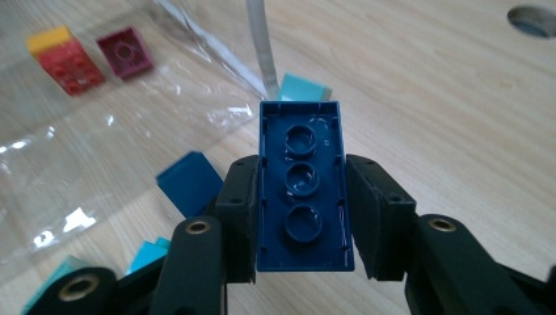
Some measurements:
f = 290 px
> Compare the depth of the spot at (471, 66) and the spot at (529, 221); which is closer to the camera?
The spot at (529, 221).
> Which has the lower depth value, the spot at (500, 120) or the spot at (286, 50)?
The spot at (500, 120).
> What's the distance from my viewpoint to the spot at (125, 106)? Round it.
~23 cm.
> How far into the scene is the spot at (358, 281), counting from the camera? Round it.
~16 cm.
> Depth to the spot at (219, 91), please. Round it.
~24 cm.
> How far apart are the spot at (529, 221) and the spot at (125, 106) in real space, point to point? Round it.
~30 cm.
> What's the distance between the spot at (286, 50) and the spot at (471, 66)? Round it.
~16 cm.
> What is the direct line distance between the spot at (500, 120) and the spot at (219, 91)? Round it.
~22 cm.
